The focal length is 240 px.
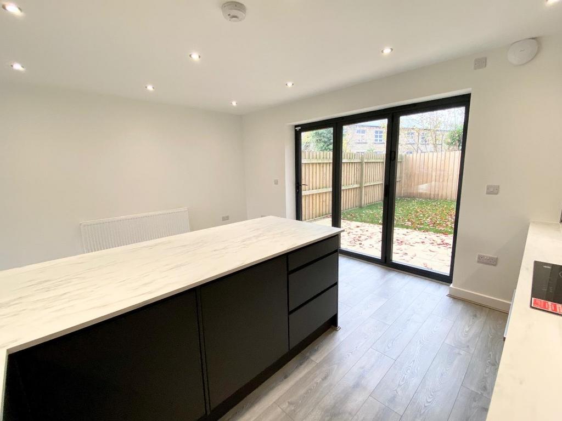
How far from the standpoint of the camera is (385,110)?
10.4ft

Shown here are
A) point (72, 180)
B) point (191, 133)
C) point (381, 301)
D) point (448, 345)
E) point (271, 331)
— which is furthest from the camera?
point (191, 133)

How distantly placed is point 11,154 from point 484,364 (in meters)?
5.12

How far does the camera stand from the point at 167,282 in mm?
1164

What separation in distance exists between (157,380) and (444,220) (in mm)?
3296

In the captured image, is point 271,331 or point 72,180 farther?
point 72,180

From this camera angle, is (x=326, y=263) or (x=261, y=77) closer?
(x=326, y=263)

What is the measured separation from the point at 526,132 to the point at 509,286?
1492 mm

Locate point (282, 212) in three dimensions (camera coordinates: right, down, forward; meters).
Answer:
(0.04, 0.04, 4.53)

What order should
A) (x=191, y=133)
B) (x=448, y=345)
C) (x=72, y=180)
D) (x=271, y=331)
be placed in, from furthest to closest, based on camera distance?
(x=191, y=133), (x=72, y=180), (x=448, y=345), (x=271, y=331)

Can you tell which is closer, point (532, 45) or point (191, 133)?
point (532, 45)

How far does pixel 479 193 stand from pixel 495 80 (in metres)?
1.07

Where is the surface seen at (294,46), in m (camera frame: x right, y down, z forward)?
(0.12, -1.49, 2.17)

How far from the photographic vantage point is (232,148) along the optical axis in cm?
486

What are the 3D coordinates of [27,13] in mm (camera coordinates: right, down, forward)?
(-1724, -1343, 1629)

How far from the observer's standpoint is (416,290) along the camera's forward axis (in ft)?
9.30

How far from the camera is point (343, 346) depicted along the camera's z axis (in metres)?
2.01

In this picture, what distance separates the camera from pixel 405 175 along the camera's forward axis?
3166mm

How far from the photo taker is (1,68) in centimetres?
242

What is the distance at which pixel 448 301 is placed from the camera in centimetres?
262

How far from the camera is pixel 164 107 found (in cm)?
386

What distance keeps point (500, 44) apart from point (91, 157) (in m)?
4.83

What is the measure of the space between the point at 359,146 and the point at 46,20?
11.3ft
